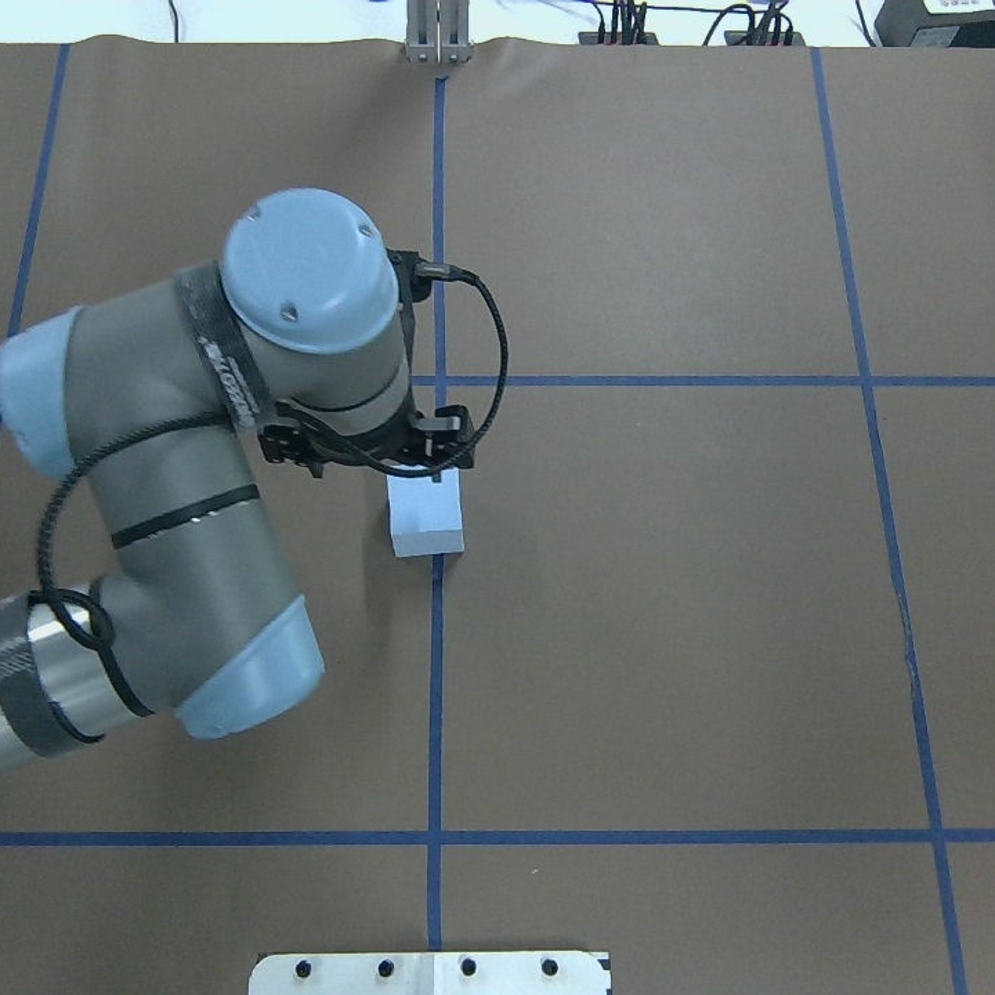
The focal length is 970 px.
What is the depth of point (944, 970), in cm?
72.9
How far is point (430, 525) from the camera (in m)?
0.782
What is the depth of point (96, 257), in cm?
93.9
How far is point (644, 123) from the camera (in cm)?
101.3
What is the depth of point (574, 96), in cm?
102.1
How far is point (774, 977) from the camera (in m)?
0.726
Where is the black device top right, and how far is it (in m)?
(901, 24), 1.154 m
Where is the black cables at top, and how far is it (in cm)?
(618, 24), 114.0 cm
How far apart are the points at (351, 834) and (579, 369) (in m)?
0.454
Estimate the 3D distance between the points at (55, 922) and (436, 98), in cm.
84.3
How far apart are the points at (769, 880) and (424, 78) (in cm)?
83.7
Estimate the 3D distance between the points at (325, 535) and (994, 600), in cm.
57.8
